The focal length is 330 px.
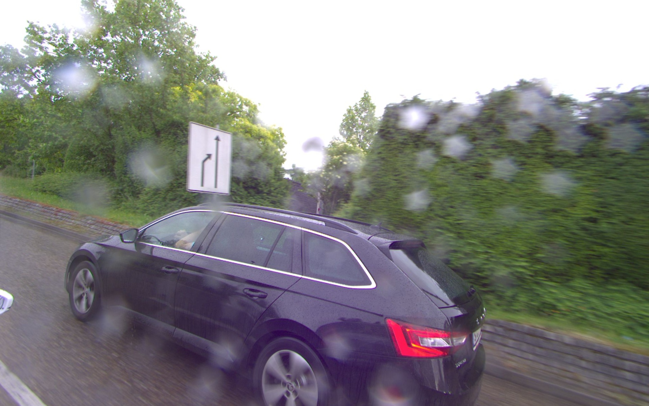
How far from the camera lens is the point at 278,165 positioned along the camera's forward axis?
13.1m

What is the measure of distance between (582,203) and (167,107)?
11.9 metres

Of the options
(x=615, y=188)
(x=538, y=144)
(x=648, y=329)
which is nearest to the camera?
(x=648, y=329)

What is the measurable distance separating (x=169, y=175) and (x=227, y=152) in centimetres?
299

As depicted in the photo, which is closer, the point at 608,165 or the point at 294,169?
the point at 608,165

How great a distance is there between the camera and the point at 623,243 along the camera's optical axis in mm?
4708

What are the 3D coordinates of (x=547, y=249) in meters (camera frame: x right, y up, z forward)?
(3.28, -0.53, 4.94)

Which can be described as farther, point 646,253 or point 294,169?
point 294,169

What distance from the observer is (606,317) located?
4.57 m

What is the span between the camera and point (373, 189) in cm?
641

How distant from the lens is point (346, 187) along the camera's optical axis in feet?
47.7

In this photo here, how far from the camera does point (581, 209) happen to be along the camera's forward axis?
4.92 m

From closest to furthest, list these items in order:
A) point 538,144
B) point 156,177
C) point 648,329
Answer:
1. point 648,329
2. point 538,144
3. point 156,177

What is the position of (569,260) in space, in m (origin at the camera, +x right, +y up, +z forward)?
(3.57, -0.68, 4.90)

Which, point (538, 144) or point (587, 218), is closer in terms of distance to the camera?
point (587, 218)

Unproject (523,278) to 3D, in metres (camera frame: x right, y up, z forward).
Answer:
(3.02, -0.97, 5.10)

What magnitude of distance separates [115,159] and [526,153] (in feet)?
42.0

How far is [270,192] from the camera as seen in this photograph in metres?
11.5

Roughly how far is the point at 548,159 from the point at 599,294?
6.96 ft

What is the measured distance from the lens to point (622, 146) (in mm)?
5187

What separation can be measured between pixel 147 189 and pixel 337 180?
295 inches

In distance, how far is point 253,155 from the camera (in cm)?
1164

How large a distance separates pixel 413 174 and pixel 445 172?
21.7 inches
